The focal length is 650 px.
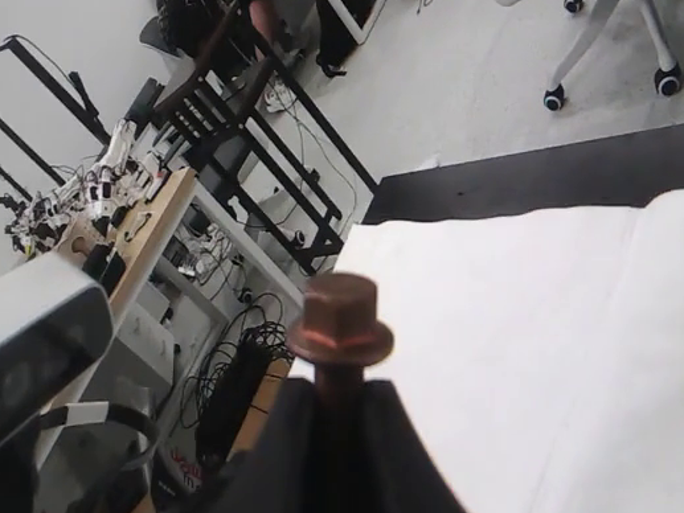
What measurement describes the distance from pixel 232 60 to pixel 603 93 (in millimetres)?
953

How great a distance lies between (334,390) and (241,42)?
172.0 cm

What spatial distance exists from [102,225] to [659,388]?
1.102m

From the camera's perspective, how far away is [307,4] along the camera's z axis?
3023 millimetres

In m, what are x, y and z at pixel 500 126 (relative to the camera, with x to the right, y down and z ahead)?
(0.452, -0.371, 1.849)

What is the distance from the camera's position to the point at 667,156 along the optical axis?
0.486 metres

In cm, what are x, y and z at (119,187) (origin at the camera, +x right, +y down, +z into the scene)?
(-46.4, -14.5, 136.7)

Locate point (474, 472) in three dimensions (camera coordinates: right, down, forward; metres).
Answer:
(0.088, 0.144, 0.442)

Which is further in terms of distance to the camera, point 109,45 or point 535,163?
point 109,45

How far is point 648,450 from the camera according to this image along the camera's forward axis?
36.5cm

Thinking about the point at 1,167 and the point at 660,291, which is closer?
the point at 660,291

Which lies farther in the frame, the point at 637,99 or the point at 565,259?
the point at 637,99

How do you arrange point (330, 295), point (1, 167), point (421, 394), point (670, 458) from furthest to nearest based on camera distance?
1. point (1, 167)
2. point (421, 394)
3. point (670, 458)
4. point (330, 295)

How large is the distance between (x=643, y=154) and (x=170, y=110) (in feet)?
4.280

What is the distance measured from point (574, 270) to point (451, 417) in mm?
139

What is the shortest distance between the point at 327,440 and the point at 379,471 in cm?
2.0

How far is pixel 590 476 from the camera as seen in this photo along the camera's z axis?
38.1 cm

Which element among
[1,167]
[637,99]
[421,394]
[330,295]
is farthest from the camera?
[1,167]

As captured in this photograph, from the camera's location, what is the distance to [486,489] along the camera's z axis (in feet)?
1.402

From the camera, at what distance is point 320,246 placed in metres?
1.655

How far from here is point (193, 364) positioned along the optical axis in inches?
61.38

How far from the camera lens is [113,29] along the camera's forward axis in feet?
9.191

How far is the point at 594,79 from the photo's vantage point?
1676 mm
